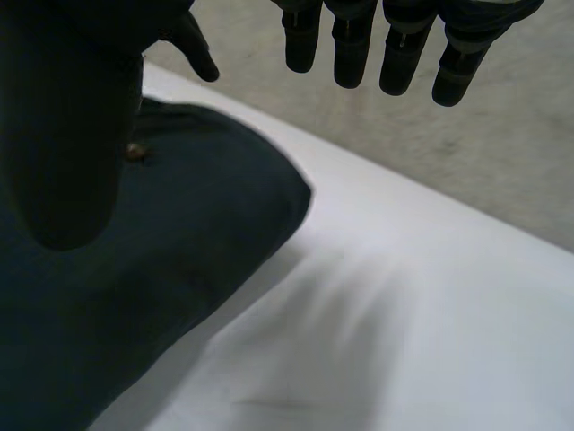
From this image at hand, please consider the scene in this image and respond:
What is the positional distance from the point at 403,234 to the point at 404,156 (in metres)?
0.259

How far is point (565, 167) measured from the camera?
0.496 m

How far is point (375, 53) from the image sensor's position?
590 mm

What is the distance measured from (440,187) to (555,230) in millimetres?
173

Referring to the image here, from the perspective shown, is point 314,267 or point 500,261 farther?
point 500,261

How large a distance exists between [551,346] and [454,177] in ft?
1.117

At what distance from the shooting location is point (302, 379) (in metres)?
0.195

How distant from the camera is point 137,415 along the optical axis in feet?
0.517

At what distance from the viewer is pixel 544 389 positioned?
241 millimetres

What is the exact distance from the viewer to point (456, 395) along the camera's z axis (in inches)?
8.45

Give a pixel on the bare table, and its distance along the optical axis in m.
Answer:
[404,314], 0.268 m

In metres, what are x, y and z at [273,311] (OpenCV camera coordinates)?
(-0.007, 0.065, 0.234)

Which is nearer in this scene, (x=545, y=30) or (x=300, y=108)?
(x=545, y=30)

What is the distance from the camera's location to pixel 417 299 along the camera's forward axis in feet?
0.956

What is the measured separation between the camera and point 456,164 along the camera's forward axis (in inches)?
22.43

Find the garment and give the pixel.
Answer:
(134, 270)

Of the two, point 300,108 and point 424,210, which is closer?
point 424,210

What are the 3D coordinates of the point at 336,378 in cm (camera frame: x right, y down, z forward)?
(3.0, 9.5, 20.1)

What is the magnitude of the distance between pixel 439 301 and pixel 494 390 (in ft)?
0.268
